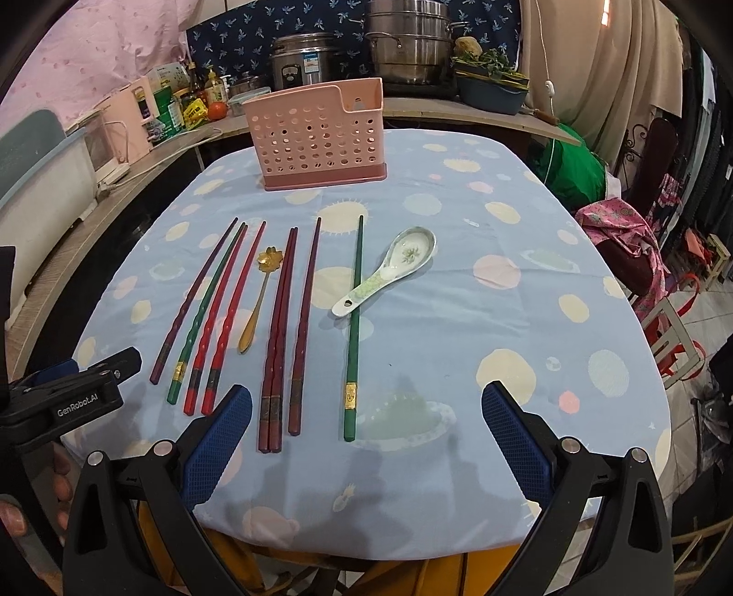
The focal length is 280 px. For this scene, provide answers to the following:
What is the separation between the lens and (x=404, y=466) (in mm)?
157

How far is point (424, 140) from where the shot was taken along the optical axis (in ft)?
1.614

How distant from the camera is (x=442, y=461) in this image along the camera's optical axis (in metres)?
0.157

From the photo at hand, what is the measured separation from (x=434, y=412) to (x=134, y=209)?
779 millimetres

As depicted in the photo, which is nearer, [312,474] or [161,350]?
[312,474]

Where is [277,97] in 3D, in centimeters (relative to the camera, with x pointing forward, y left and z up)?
(27.3, 11.4, 26.6)

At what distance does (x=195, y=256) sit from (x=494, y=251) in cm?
34.6

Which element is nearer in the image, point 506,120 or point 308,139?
point 308,139

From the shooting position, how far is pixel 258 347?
0.714ft

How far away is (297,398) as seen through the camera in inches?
7.35

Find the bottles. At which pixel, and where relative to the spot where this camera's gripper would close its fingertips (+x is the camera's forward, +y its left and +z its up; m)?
(209,90), offset (0.613, 0.635, 0.904)

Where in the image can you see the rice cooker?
(305, 62)

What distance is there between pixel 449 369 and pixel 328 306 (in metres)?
0.112

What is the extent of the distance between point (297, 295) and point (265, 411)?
11.0 cm

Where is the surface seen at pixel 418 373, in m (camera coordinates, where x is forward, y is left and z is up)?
(0.197, -0.035, -0.046)

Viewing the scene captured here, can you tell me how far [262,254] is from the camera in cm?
27.9

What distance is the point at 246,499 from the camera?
0.143 metres

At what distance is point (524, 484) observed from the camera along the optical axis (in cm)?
6.8

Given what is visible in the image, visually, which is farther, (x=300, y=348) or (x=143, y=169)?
(x=143, y=169)
